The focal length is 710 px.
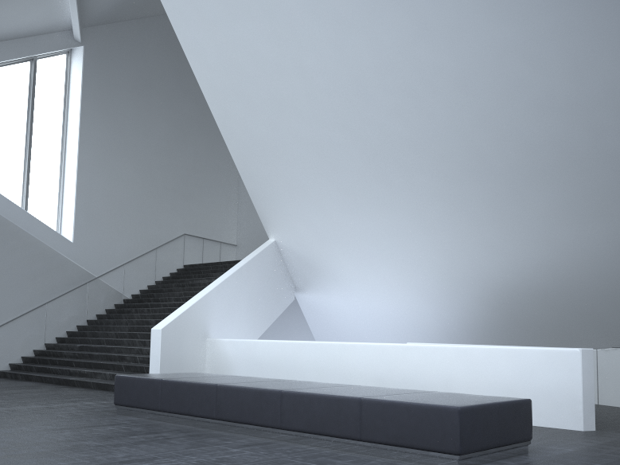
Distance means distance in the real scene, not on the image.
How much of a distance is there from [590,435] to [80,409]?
23.9 ft

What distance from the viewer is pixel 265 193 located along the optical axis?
17205 millimetres

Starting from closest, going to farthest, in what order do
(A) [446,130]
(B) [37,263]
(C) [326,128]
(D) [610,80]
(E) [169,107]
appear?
(D) [610,80] → (A) [446,130] → (C) [326,128] → (B) [37,263] → (E) [169,107]

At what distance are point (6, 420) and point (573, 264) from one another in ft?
30.3

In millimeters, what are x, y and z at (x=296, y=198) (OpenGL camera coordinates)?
(-316, 784, -16462)

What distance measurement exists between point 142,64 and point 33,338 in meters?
9.76

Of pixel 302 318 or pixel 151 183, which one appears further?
pixel 302 318

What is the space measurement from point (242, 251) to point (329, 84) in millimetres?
15585

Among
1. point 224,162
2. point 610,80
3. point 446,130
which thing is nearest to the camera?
point 610,80

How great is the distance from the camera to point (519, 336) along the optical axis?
14.9m

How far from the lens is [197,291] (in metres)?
19.9

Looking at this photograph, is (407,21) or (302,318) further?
(302,318)

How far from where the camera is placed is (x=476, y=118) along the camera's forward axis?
11064 mm

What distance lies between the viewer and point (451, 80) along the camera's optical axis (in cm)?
1080

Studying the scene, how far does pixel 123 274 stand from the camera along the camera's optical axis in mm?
21987

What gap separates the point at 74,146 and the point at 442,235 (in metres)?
11.9

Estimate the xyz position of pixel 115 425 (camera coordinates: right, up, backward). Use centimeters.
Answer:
(-249, -247, -895)

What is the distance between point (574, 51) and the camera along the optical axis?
30.0ft

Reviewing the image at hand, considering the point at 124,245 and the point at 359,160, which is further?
the point at 124,245

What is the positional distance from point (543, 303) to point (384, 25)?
6.20m

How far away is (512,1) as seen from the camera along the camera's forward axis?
9.18m

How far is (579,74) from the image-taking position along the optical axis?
30.7 feet

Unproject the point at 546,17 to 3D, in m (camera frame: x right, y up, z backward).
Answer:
(2.99, 2.71, -9.05)
